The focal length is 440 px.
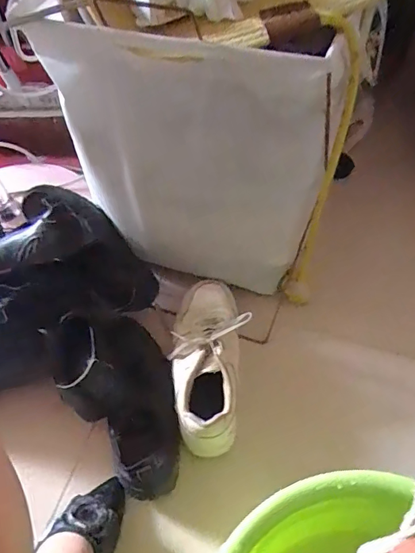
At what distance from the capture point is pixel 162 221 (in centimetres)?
66.5

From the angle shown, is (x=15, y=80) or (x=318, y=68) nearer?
(x=318, y=68)

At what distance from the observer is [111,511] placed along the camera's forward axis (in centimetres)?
55.6

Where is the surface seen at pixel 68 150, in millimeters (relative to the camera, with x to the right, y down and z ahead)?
(-332, -300, 1060)

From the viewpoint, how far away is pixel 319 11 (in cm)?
43.8

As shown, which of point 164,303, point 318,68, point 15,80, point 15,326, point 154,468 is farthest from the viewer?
point 15,80

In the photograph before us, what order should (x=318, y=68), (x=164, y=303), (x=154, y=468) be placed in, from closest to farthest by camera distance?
(x=318, y=68) → (x=154, y=468) → (x=164, y=303)

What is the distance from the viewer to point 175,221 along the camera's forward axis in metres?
0.656

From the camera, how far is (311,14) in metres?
0.435

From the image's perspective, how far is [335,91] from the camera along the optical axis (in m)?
0.471

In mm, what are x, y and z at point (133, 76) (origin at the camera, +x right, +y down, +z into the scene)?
(-86, -232, 514)

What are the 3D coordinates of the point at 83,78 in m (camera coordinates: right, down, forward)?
(-0.150, -0.241, 0.538)

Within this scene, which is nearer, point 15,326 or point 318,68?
point 318,68

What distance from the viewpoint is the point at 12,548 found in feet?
0.989

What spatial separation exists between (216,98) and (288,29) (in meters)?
0.095

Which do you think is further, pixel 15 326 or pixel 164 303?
pixel 164 303

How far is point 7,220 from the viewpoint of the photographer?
79.0cm

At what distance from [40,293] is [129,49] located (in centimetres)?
37.9

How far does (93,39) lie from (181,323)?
1.530 feet

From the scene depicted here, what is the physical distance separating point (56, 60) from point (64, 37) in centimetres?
4.0

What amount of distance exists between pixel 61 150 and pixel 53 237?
1.674ft

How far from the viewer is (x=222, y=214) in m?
0.632

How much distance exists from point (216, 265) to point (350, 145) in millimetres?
484
